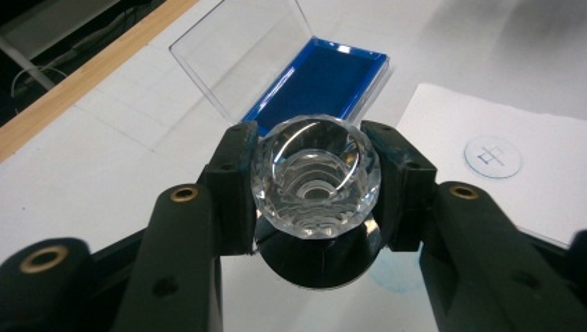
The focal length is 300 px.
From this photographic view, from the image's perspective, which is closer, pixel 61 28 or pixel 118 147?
pixel 118 147

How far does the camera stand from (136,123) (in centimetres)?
31.9

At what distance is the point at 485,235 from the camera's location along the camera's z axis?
64mm

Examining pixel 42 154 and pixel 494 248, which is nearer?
pixel 494 248

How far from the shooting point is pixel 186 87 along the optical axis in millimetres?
338

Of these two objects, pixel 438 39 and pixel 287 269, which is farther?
pixel 438 39

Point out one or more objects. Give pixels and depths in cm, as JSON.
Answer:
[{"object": "crystal-handled stamp", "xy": [314, 181], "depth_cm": 9.9}]

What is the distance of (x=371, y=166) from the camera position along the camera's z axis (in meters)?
0.10

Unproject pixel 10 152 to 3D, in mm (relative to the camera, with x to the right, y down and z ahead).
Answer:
(-316, -15, 333)

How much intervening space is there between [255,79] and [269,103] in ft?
0.11

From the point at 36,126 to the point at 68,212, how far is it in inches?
6.58

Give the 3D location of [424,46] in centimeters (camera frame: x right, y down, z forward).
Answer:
(13.4, -12.4, 30.7)

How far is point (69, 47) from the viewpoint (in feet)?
5.10

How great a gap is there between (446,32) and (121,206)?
0.36 meters

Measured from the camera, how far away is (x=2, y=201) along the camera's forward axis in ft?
0.95

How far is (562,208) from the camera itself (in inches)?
7.93

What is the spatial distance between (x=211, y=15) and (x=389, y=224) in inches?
8.85

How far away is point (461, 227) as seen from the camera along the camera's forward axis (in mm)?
67
